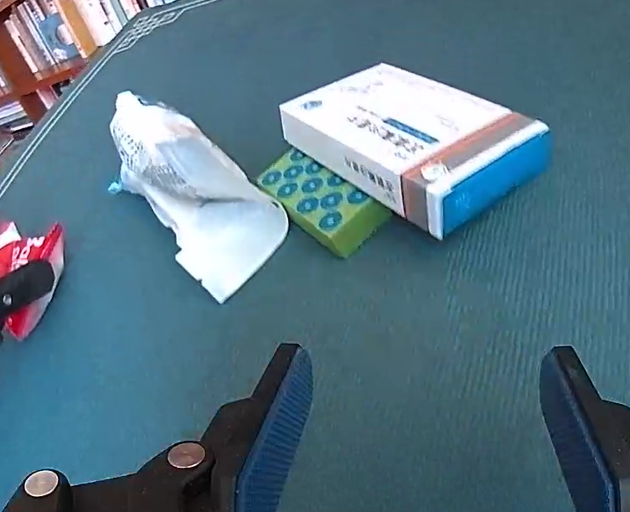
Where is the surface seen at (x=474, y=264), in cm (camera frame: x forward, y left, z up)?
(18.0, -5.7, -0.3)

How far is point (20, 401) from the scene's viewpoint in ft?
0.773

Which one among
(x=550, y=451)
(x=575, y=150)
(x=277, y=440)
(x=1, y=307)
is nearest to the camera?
(x=277, y=440)

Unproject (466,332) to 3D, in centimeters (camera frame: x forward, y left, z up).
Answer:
(16.6, -5.0, -2.6)

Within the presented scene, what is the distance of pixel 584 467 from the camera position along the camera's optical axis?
0.252 feet

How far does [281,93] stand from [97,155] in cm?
15.6

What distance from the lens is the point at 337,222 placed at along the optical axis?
7.83 inches

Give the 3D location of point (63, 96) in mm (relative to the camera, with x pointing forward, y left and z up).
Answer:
(495, 280, 162)

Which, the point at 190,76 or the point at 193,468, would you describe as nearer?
the point at 193,468

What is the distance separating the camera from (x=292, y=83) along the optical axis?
0.308m

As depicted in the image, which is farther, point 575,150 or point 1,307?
point 1,307

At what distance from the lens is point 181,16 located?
49.2 centimetres

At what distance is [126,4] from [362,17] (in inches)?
36.42

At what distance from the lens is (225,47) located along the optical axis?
0.386m

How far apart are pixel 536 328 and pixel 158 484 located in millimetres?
126

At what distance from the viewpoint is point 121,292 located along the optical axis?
9.87 inches

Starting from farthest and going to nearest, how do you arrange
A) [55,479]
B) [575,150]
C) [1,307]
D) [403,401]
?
[1,307]
[575,150]
[403,401]
[55,479]

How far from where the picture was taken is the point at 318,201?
21.0 centimetres

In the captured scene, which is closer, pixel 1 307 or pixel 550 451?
pixel 550 451

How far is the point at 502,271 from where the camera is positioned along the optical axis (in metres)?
0.173

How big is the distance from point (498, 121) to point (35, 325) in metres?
0.264

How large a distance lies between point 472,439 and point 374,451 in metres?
0.031
